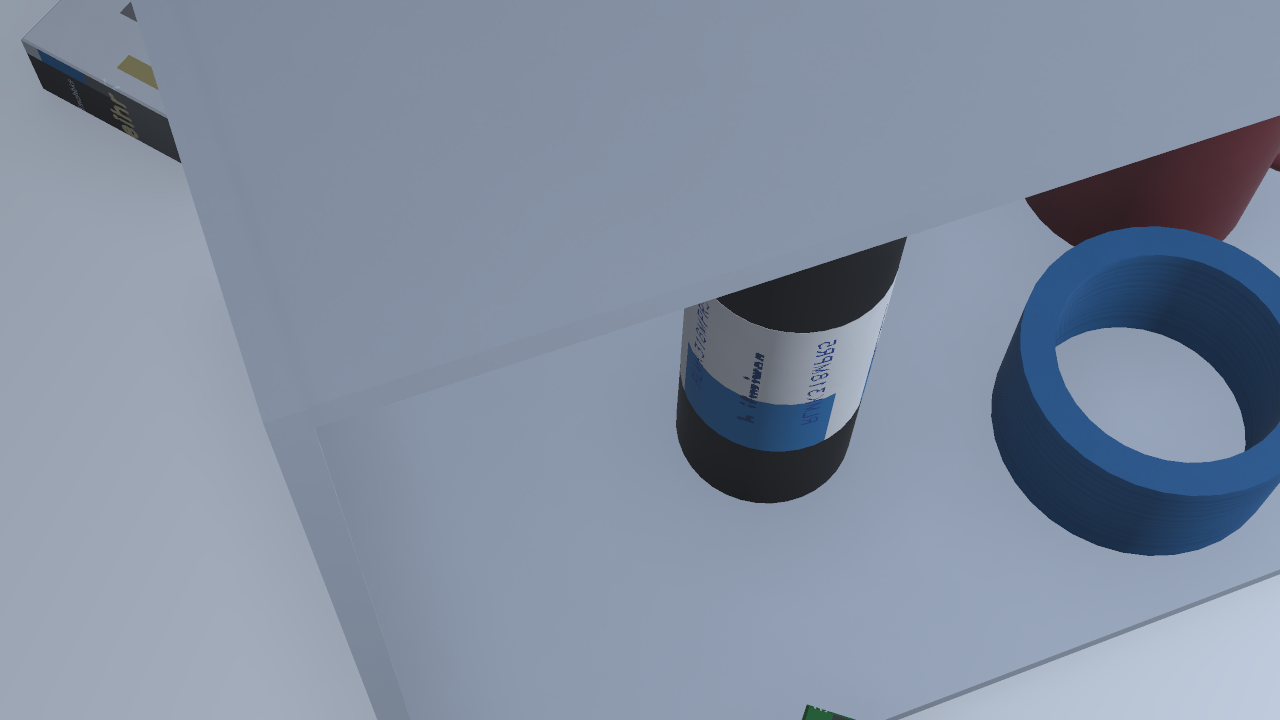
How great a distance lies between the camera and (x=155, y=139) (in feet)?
2.12

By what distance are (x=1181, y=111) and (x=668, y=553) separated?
1.054 feet

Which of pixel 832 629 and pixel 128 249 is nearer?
pixel 832 629

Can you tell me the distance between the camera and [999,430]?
586 millimetres

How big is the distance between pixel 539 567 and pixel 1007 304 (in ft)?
0.63

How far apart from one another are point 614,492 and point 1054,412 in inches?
5.75

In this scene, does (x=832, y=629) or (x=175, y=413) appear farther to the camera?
(x=175, y=413)

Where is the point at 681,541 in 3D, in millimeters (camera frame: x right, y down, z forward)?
(14, 60, 573)

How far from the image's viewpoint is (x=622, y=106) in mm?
275

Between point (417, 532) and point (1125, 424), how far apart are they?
0.801 feet

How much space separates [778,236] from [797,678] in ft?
1.03

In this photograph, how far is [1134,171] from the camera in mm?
583

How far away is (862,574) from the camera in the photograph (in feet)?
1.86

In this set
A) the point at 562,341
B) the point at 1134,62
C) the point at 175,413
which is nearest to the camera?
the point at 562,341

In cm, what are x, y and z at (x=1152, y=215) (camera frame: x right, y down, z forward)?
(17.7, -5.0, 60.0)

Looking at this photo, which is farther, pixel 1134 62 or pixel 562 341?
pixel 1134 62

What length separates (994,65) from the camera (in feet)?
0.92

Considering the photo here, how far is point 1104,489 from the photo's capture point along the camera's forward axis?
544 millimetres

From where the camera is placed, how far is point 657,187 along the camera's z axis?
0.877 feet

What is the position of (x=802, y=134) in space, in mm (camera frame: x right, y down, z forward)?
(26, -35, 273)

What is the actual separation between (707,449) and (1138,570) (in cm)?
14.8

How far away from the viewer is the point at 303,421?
0.820ft

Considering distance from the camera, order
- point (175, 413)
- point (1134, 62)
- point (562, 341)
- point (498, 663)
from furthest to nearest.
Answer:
point (175, 413)
point (498, 663)
point (1134, 62)
point (562, 341)
